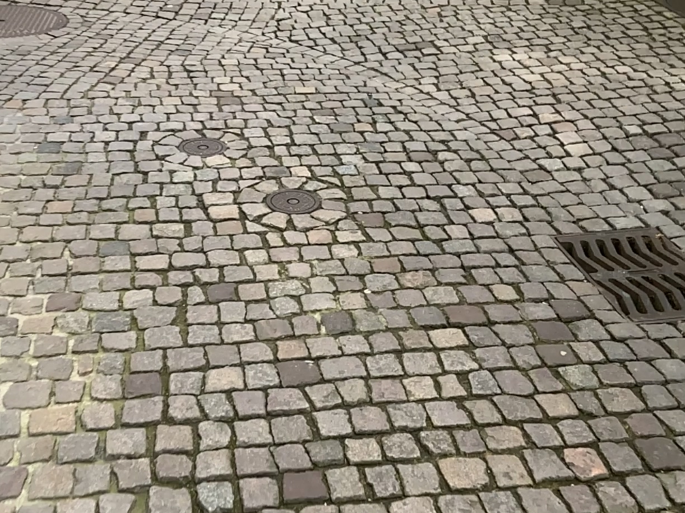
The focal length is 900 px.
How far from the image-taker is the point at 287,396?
2.24 m

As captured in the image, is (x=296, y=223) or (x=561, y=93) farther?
(x=561, y=93)

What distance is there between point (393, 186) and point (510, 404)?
1266 mm

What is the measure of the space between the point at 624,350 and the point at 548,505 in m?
0.69

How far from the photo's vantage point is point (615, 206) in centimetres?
328

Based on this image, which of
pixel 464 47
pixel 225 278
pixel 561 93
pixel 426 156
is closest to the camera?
pixel 225 278

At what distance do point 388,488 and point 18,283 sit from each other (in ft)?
4.29

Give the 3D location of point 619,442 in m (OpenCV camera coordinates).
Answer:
(0.65, 0.43, 2.17)

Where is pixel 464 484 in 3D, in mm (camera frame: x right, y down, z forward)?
(266, 499, 2012)

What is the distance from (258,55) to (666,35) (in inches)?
88.8

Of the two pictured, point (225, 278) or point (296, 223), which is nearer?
point (225, 278)

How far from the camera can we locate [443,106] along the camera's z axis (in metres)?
4.06

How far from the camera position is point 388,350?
243cm

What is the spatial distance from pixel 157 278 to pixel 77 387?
1.83 feet

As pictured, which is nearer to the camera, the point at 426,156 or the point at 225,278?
the point at 225,278

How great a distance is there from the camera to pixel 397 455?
2079 millimetres

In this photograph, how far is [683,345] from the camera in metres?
2.55

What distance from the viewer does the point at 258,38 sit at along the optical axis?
4863 millimetres

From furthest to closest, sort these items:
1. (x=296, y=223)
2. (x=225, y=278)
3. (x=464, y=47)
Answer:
1. (x=464, y=47)
2. (x=296, y=223)
3. (x=225, y=278)

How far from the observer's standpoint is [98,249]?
9.28 feet

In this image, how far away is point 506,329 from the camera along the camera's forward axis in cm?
256

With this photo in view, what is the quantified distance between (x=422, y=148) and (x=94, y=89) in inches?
61.8

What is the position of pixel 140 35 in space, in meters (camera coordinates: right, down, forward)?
(-1.12, -1.23, 4.87)
